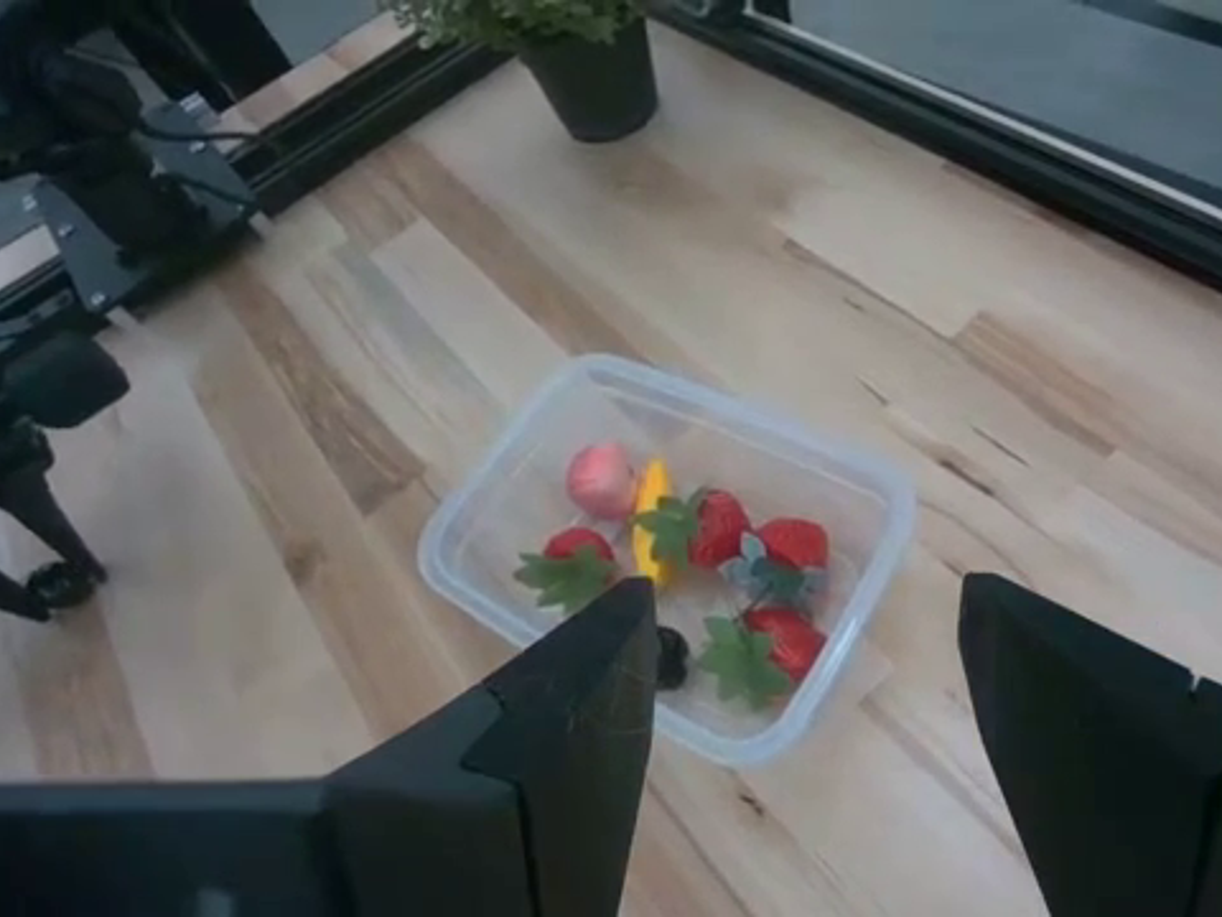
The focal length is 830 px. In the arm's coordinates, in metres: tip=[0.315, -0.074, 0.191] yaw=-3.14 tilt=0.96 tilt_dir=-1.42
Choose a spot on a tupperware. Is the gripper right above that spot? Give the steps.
Tupperware: pixel (467, 554)
Going straight down, the gripper lands at: (887, 852)
Error right in the picture ≈ -0.157 m
Error up in the picture ≈ 0.109 m
Picture right, in the arm's axes = (cos(yaw), sin(yaw)) = (cos(-3.14), sin(-3.14)) = (-1.000, -0.002)
Picture up, in the arm's axes = (-sin(yaw), cos(yaw)) = (0.002, -1.000)
Move = error right × picture right + error up × picture up = -0.157 × (-1.000, -0.002) + 0.109 × (0.002, -1.000) = (0.157, -0.109) m
Target = tip + move = (0.315, -0.074) + (0.157, -0.109) = (0.472, -0.183) m
Distance to move = √(0.157² + (-0.109)²) = 0.191 m
Lined up (within 0.02 m)? 0.191 ≥ 0.02, so no
